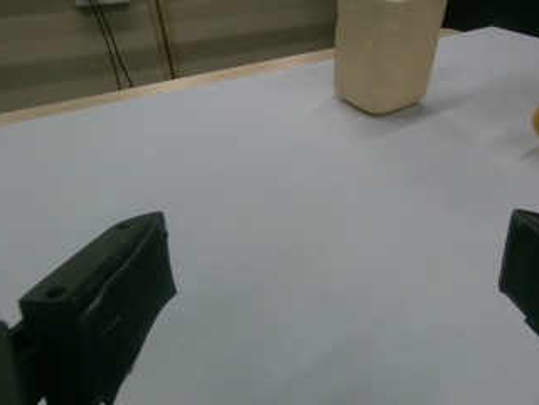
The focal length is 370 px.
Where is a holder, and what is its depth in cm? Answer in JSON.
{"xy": [384, 51], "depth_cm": 32.7}
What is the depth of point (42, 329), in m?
0.059
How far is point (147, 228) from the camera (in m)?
0.083
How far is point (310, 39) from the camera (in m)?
1.727
